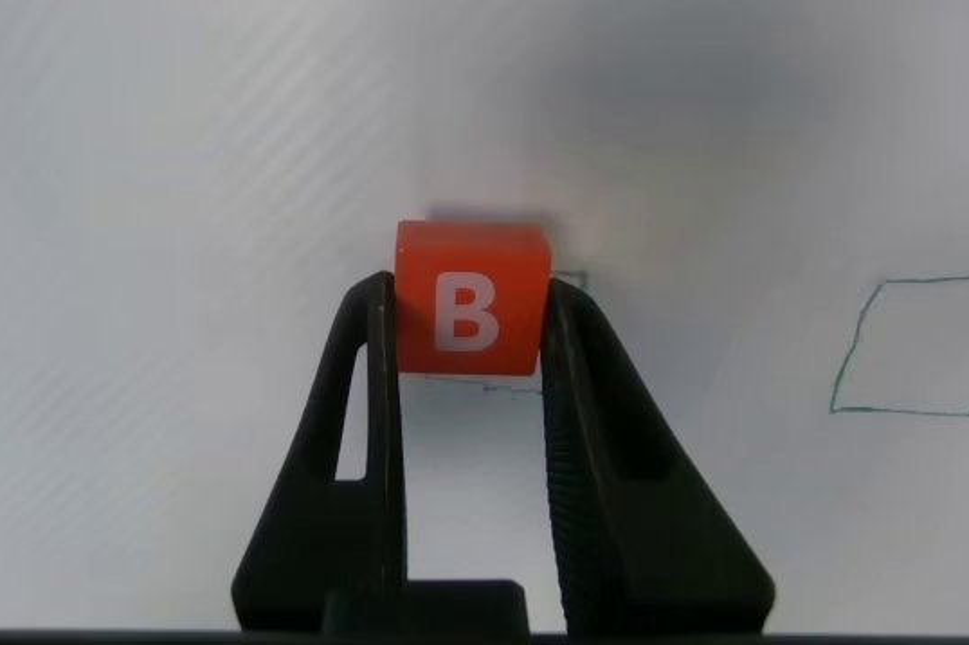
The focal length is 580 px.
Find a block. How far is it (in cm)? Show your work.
Location: (470, 278)
Opposite edges: (397, 298), (544, 298)
Apparent size = 544 − 397 = 147 px
True size ≈ 2.9 cm
Distance = focal length × true size / apparent size = 580 × 2.9 / 147 = 11.4 cm
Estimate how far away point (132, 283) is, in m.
0.15
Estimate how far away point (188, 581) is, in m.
0.20
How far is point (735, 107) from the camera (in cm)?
12.5
